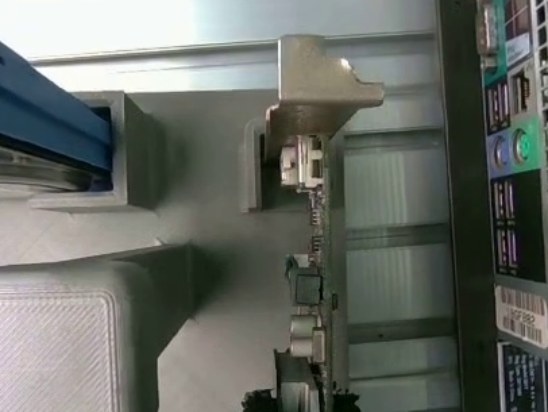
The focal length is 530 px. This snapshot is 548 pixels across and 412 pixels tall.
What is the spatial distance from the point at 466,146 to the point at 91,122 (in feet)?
0.442

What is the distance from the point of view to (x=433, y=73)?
22.1cm

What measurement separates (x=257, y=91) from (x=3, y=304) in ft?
0.524

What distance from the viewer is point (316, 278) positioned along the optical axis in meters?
0.142

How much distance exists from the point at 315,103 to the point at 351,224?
0.370 feet

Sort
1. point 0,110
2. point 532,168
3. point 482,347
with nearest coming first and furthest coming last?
point 0,110 → point 532,168 → point 482,347

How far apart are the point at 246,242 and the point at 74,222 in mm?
69

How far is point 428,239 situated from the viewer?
22.0cm

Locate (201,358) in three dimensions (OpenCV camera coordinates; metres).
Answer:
(-0.029, 0.062, 0.212)

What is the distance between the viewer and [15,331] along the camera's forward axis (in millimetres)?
73

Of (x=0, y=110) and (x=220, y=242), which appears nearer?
(x=0, y=110)

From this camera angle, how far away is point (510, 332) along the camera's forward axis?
0.191 m

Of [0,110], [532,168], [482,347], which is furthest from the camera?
[482,347]

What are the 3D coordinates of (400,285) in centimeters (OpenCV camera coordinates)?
(5.3, 3.3, 21.9)

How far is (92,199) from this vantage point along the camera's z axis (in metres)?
0.177

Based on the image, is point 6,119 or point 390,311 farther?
point 390,311

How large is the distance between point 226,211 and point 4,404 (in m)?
0.145

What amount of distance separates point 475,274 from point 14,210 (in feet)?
0.604

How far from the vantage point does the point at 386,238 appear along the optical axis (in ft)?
0.721

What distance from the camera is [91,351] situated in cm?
7.4

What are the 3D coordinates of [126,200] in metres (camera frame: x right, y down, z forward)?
(-0.048, -0.002, 0.173)

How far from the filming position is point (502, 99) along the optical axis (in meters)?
0.189

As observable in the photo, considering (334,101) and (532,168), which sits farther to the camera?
(532,168)
